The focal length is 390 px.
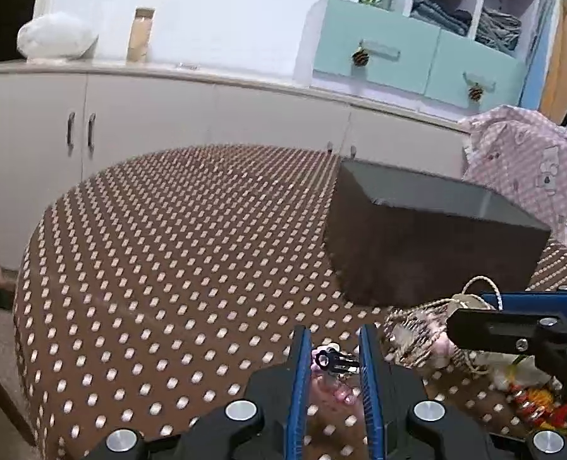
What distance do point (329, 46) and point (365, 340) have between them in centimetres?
110.6

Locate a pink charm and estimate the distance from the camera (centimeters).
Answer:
(330, 359), 12.4 centimeters

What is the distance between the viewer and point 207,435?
7.0 cm

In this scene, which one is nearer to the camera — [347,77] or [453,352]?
[453,352]

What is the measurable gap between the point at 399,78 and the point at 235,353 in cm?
113.9

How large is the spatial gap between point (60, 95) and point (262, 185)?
0.881 meters

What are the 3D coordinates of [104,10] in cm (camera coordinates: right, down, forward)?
(-72.4, -84.5, 123.6)

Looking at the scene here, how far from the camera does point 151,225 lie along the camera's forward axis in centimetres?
28.1

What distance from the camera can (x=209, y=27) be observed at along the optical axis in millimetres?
1313

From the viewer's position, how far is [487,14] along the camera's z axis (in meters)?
1.083

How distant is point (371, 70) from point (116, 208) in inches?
39.49

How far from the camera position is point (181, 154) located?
0.459 m

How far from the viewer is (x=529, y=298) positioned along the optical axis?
15.5cm

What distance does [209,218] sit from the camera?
310mm

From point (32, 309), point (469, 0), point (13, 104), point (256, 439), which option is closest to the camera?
point (256, 439)

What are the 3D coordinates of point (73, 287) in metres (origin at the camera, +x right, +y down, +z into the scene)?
(-0.119, 0.031, 0.196)

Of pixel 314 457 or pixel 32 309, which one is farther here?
pixel 32 309

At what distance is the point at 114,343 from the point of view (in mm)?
166
